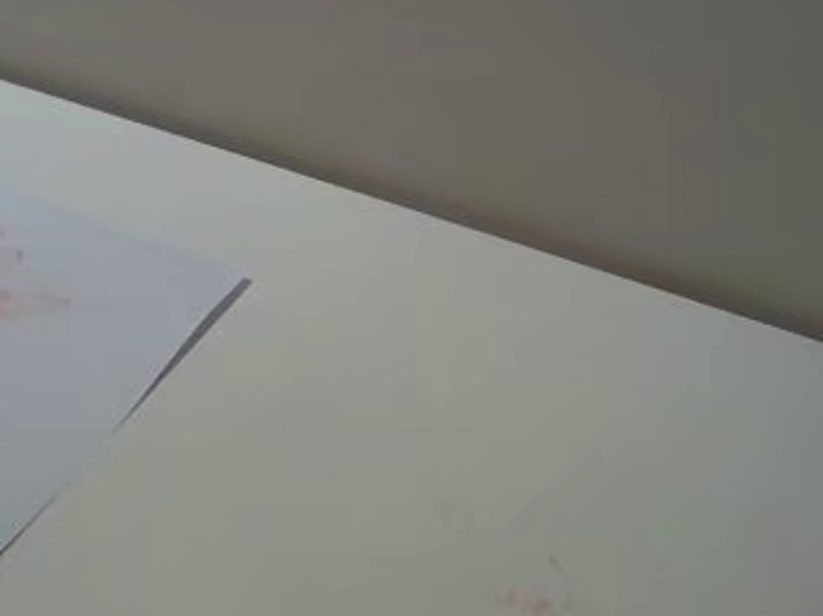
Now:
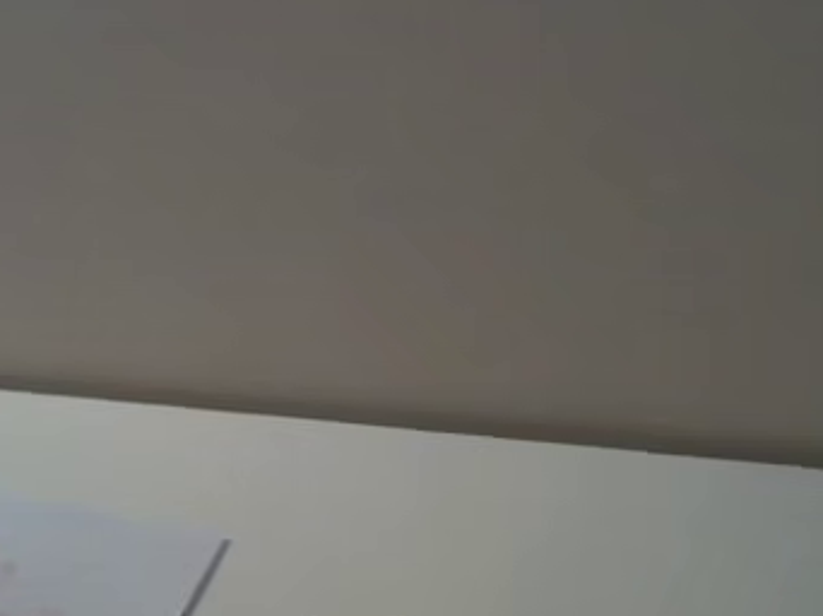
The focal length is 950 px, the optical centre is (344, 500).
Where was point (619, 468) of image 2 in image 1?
[662, 304]
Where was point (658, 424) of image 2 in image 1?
[705, 281]
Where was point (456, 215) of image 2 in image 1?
out of view
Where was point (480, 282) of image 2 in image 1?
[570, 80]
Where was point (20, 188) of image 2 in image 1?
out of view
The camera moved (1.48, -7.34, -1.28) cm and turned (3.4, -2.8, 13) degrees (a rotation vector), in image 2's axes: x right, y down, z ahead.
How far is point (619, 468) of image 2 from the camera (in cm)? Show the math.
In image 1: (662, 304)
Lens distortion: small
Without the rotation = (662, 304) rotated by (-3.4, 2.8, -13) degrees = (663, 287)
Shift in y = 287 − 468 = -181 px
Pixels from centre = 287 − 500 = -213 px
Depth = (focal length × move down − pixels from centre × move ahead) ÷ shift = (950 × (-7.34) − (-213) × (-1.28)) ÷ (-181) = (-6973 − 272.64) ÷ (-181) = -7245.64 ÷ (-181) = 40.0 cm
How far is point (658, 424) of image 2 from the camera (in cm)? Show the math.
In image 1: (705, 281)
Lens distortion: small
Without the rotation = (705, 281) rotated by (-3.4, 2.8, -13) degrees = (700, 255)
Shift in y = 255 − 424 = -169 px
Pixels from centre = 255 − 500 = -245 px
Depth = (focal length × move down − pixels from centre × move ahead) ÷ shift = (950 × (-7.34) − (-245) × (-1.28)) ÷ (-169) = (-6973 − 313.6) ÷ (-169) = -7286.6 ÷ (-169) = 43.1 cm
